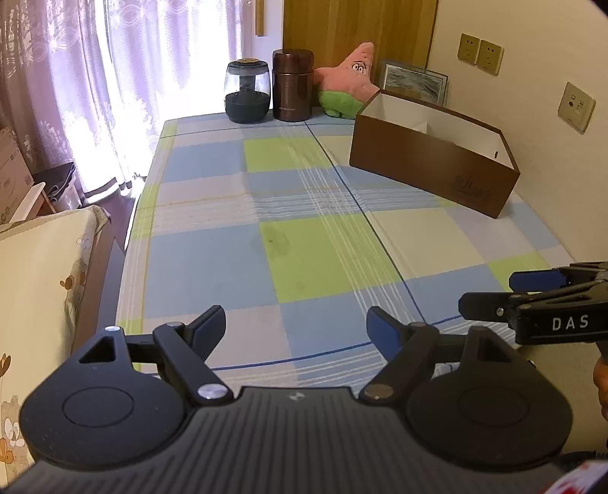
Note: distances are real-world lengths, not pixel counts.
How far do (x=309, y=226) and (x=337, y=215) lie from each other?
5.6 cm

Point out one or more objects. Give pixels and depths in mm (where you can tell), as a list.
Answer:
- cream cushion [34, 296]
- pink star plush [348, 82]: 663 mm
- brown canister [293, 86]: 655 mm
- dark glass jar [248, 93]
- brown cardboard box [433, 167]: 483 mm
- checked table [266, 243]: 410 mm

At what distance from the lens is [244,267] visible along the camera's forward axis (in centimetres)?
37.7

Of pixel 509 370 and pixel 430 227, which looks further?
pixel 430 227

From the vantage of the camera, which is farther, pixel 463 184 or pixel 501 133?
pixel 501 133

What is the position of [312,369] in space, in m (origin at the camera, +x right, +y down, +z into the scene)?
(0.019, 0.139, 0.285)

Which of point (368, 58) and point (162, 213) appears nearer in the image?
point (162, 213)

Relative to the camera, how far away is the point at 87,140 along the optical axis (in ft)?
4.39

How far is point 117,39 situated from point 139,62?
21.1 cm

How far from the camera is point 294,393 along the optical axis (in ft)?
0.20

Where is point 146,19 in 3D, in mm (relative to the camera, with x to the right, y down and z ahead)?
(-787, -1171, 992)

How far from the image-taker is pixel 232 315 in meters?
0.33

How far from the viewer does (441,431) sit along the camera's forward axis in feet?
0.14

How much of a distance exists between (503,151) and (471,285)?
1.241ft

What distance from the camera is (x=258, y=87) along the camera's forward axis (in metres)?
0.67

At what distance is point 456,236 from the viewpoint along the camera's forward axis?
43.9 centimetres

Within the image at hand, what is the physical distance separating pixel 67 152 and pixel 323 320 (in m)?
1.93

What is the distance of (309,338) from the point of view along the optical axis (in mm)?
311
